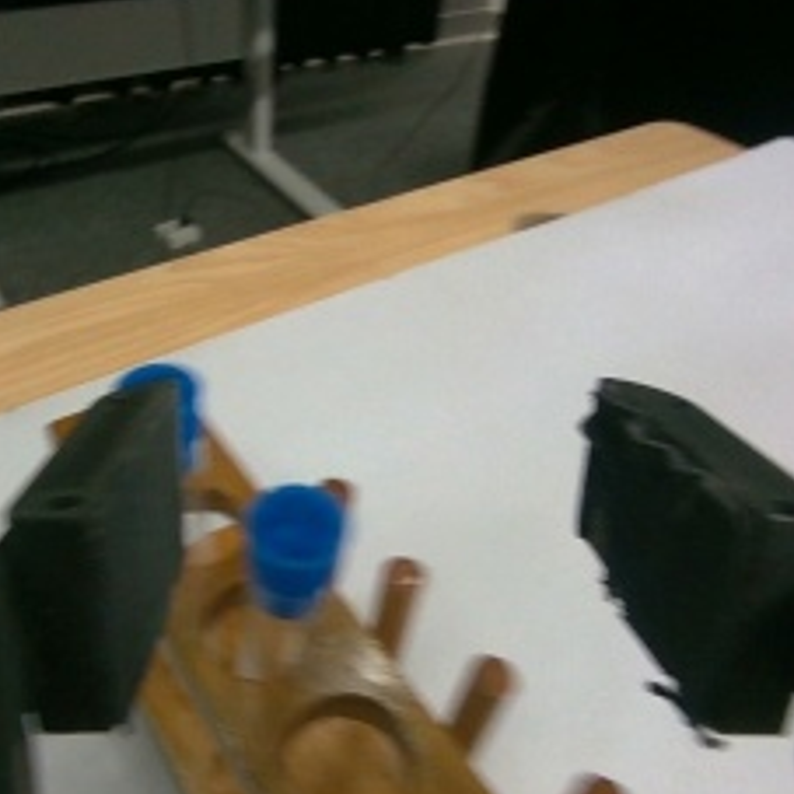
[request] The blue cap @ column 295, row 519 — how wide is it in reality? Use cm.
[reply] About 1.3 cm, judging by the image.
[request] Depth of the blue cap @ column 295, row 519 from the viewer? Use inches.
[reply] About 4.8 in.
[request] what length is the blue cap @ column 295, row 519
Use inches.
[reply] Around 0.8 in, longest side.
